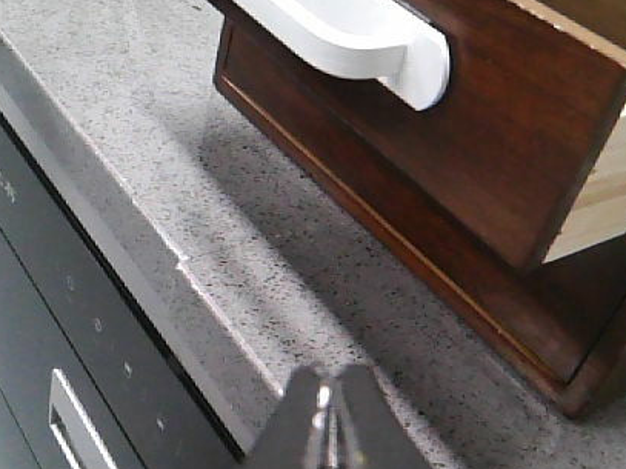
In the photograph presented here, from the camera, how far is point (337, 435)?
0.097m

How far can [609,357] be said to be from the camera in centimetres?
34.3

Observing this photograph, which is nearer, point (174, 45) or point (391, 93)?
point (391, 93)

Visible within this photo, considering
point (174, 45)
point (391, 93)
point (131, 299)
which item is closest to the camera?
point (391, 93)

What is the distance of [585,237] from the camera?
0.263 meters

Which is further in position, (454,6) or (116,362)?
(116,362)

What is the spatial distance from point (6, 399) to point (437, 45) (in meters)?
0.694

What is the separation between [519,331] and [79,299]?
13.07 inches

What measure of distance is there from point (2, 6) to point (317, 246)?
1.098 feet

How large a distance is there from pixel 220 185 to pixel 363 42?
0.707 feet

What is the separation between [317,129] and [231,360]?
16.8 cm

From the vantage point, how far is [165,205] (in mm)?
432

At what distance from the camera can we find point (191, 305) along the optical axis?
392 mm

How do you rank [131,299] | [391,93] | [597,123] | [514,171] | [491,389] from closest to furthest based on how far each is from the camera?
[597,123] → [514,171] → [391,93] → [491,389] → [131,299]

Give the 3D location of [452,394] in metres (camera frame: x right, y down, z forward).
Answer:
(0.068, 0.077, 0.366)

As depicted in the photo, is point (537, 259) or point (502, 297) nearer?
point (537, 259)

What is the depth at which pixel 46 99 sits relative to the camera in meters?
0.501

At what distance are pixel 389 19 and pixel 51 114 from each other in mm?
307

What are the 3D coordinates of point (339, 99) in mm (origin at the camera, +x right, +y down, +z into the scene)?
(11, -56, 310)

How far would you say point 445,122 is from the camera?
26.7cm

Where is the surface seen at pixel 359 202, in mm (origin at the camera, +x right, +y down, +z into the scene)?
(28, -19, 452)

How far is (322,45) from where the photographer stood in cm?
26.0

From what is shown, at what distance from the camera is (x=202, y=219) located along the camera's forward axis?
0.429 metres
